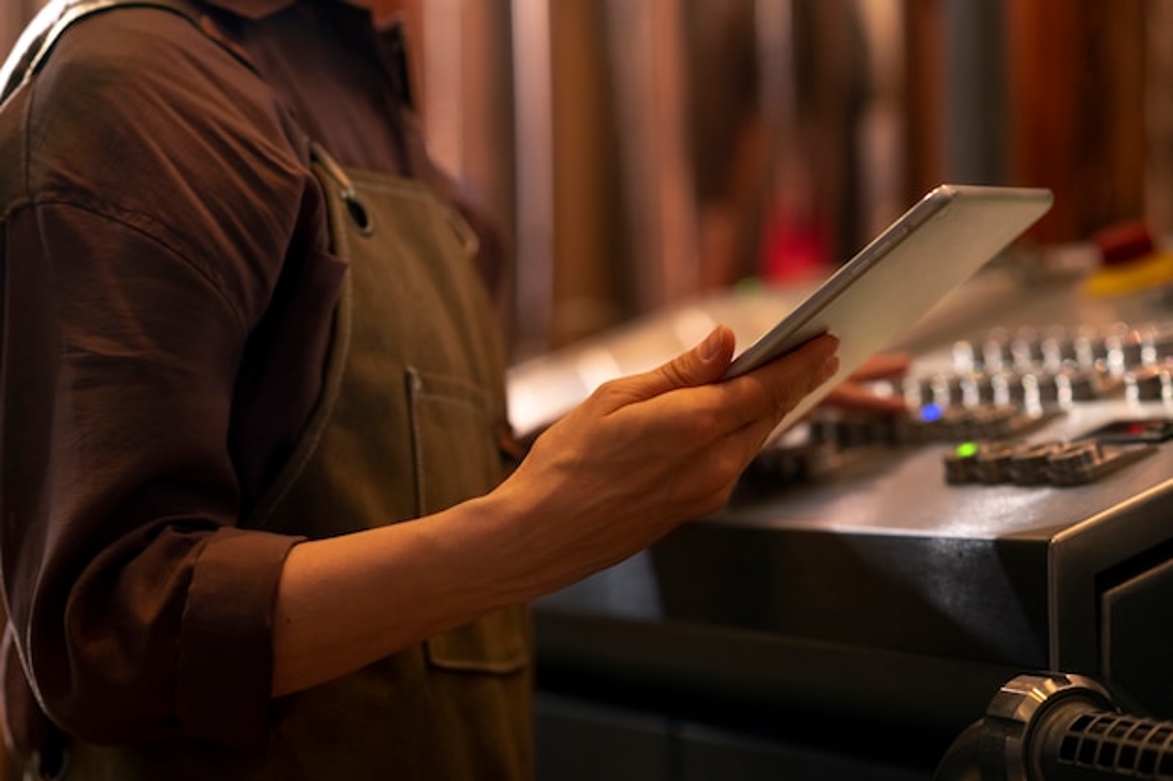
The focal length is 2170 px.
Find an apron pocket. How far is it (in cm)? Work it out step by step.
Pixel: (448, 484)
Opposite edges: (437, 375), (489, 671)
Apparent span = √((489 - 437)² + (671 - 375)²) = 301 px
True span ≈ 17.9 cm
Depth = focal length · true span / apparent span = 2170 · 17.9 / 301 = 129.0 cm
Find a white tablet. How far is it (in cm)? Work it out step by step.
Pixel: (902, 276)
Opposite edges: (726, 377), (1048, 190)
Apparent span = √((1048 - 726)² + (377 - 190)²) = 372 px
True span ≈ 19.3 cm
Depth = focal length · true span / apparent span = 2170 · 19.3 / 372 = 112.6 cm
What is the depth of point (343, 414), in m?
1.202
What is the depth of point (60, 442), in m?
1.085
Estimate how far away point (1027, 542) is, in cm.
112.8
